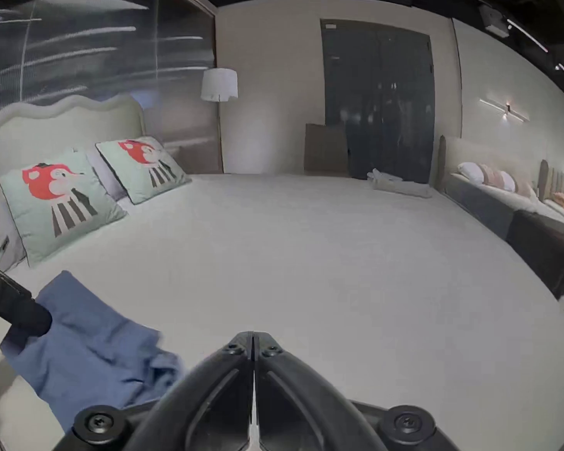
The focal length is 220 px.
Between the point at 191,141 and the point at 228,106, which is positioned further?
the point at 228,106

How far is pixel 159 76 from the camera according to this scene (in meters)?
1.46

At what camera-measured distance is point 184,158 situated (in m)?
2.03

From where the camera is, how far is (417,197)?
90.7 centimetres

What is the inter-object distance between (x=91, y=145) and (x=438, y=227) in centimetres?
169.1

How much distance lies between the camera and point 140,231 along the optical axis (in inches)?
22.23

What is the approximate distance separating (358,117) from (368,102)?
24.6 cm

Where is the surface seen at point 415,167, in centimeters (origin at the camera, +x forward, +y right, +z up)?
(253.4, 176.7, 77.5)

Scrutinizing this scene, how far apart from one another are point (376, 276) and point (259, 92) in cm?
275.1

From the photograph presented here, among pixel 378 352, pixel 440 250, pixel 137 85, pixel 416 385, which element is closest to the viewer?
pixel 416 385

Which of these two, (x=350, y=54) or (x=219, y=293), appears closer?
(x=219, y=293)

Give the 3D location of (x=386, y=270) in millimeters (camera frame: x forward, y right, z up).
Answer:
(400, 208, -86)

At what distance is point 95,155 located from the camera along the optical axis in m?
0.79

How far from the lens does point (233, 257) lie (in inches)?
17.56

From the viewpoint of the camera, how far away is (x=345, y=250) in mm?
475

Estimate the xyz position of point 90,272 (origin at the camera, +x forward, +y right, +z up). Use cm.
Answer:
(36.7, -43.8, -10.2)

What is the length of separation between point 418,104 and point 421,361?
120.02 inches

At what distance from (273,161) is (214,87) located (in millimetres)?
1215

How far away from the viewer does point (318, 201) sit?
798 mm

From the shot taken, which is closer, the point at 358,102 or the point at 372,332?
the point at 372,332

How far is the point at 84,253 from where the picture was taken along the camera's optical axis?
0.44 meters

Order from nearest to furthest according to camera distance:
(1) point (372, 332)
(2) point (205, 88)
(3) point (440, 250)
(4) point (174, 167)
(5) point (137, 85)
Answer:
(1) point (372, 332) < (3) point (440, 250) < (4) point (174, 167) < (5) point (137, 85) < (2) point (205, 88)

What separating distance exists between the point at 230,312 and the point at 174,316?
0.09 metres
